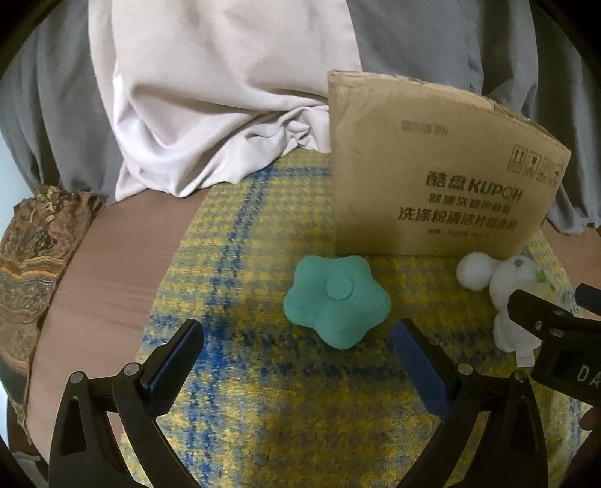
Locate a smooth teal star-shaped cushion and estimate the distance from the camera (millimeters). (x=336, y=298), 161 millimeters
